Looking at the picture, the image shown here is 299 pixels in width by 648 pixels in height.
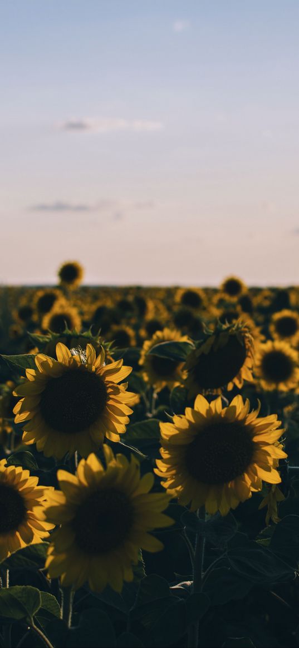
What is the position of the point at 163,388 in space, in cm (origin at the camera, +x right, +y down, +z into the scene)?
(17, 76, 746)

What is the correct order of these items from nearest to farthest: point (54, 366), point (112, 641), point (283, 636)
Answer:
point (112, 641), point (54, 366), point (283, 636)

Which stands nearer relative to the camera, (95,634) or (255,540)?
(95,634)

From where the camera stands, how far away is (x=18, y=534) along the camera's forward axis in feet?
7.77

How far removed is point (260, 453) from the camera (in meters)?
2.31

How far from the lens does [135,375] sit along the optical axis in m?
4.53

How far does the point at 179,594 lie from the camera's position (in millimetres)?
2557

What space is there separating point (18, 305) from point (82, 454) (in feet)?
47.6

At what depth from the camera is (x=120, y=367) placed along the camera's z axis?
2566 mm

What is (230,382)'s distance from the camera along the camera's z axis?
384 centimetres

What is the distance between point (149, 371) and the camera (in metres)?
5.45

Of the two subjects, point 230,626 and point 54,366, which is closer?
point 54,366

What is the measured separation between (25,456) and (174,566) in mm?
982

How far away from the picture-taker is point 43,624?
250cm

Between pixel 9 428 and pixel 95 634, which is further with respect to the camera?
pixel 9 428

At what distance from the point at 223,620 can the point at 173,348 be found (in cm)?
154

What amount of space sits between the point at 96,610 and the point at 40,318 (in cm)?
884

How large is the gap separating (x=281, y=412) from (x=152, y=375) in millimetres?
1968

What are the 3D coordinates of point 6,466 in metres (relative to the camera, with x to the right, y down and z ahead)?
(-0.68, 0.68, 3.05)

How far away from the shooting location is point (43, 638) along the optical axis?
227 cm

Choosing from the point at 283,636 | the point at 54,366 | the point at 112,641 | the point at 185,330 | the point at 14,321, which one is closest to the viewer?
the point at 112,641

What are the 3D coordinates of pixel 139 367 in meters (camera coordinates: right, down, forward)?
(-0.09, 0.39, 5.70)

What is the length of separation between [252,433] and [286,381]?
475 centimetres
